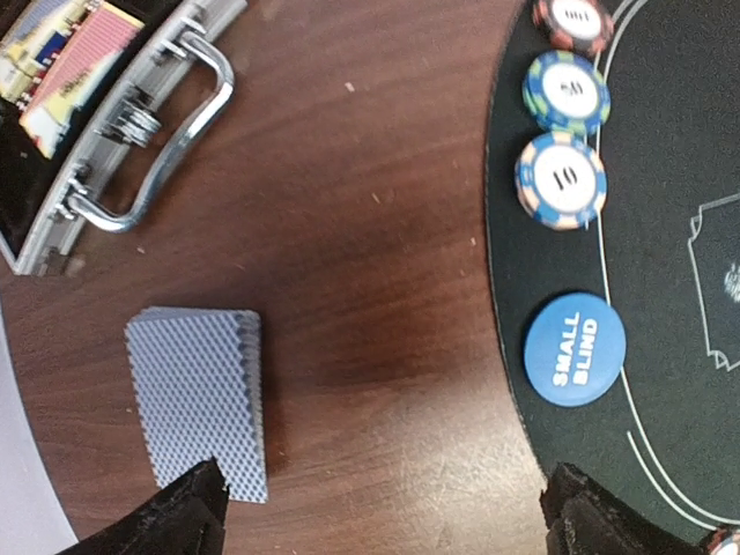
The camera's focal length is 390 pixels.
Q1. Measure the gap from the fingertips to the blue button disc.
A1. approximately 0.104 m

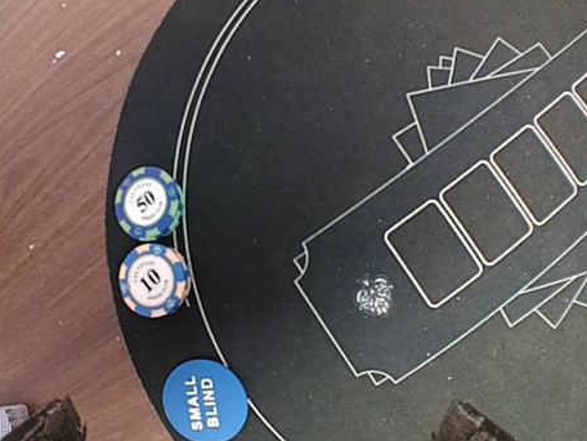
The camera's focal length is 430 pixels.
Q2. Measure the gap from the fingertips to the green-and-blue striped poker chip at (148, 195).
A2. approximately 0.165 m

